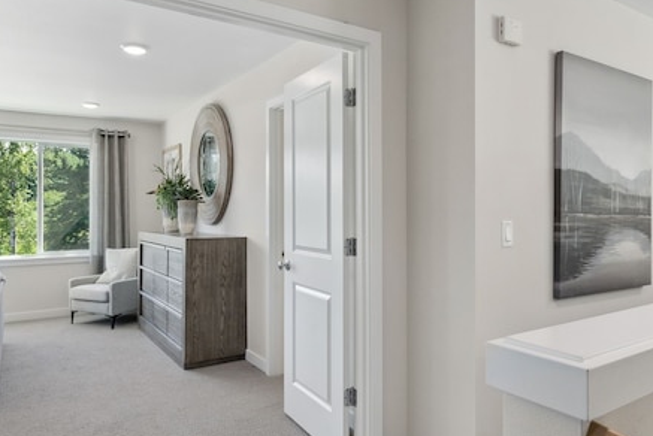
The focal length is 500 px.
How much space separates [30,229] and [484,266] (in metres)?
5.98

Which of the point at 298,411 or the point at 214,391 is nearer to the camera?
the point at 298,411

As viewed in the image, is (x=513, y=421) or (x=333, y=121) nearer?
(x=513, y=421)

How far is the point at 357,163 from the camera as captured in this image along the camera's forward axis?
2427 millimetres

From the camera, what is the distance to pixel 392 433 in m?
2.47

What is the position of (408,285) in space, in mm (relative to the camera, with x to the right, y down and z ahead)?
(414, 337, 2499)

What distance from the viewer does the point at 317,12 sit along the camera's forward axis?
87.6 inches

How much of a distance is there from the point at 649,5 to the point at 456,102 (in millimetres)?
1519

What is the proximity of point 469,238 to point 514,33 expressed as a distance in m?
0.94

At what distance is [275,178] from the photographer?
391 cm

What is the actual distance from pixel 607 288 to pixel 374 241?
1.30 meters

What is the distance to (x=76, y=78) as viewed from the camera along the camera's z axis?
184 inches

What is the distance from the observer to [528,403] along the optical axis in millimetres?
896

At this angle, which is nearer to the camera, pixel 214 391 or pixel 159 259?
pixel 214 391

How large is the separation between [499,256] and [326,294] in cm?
93

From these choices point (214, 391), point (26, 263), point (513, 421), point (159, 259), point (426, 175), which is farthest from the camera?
point (26, 263)

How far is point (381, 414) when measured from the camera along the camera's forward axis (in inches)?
95.5

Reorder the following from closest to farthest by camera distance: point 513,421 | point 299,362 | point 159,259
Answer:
point 513,421 < point 299,362 < point 159,259

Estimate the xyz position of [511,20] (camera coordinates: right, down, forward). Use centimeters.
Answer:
(83, -89, 217)

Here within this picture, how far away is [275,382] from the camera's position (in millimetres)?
3757

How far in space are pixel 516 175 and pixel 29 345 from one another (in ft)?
15.5

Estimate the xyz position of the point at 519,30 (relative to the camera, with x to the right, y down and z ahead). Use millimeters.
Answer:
(875, -850, 2193)

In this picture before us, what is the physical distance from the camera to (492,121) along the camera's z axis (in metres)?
2.15
